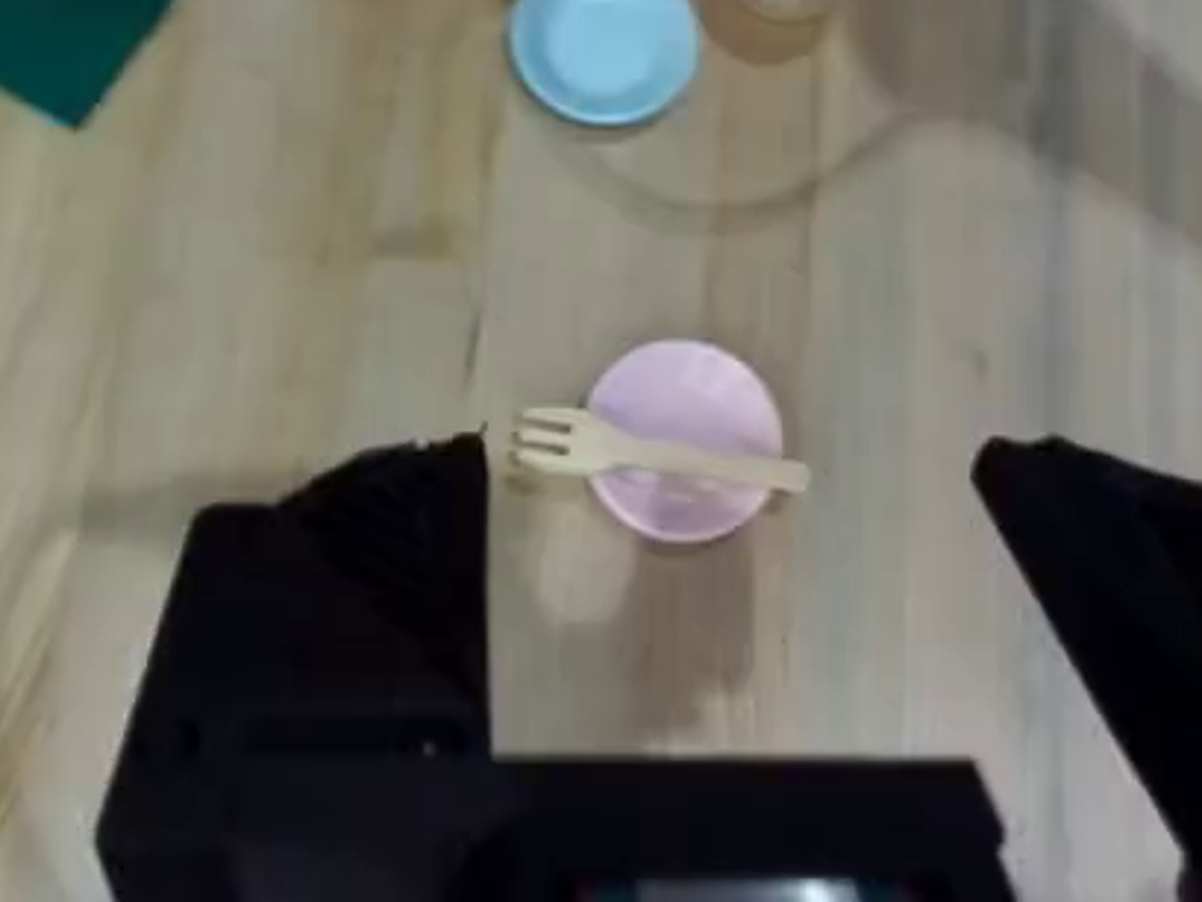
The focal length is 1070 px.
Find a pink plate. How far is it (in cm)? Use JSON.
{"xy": [680, 392], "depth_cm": 42.5}
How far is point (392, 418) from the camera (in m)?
0.419
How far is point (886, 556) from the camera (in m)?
0.424
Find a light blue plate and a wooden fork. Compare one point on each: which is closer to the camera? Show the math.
Light blue plate: pixel (606, 45), depth ~ 45.7 cm
Wooden fork: pixel (568, 442), depth ~ 40.8 cm
Comparison: 40.8 < 45.7
Closer: wooden fork
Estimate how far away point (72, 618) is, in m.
0.393
